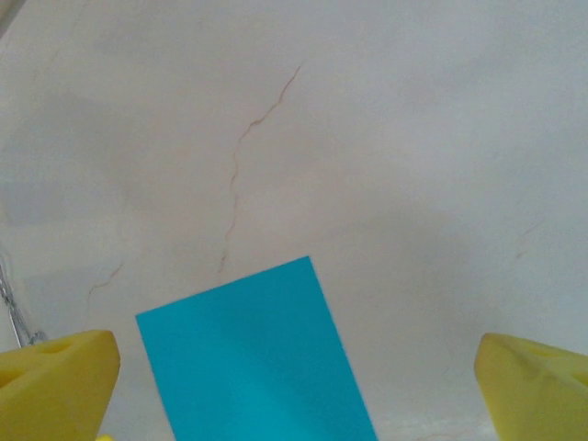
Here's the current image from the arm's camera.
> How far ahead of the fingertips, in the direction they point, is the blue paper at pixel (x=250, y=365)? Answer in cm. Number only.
11.7
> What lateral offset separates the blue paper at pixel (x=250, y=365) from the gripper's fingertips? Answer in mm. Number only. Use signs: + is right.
-33
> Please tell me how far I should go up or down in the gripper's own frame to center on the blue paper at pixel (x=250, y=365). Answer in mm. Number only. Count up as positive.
-139
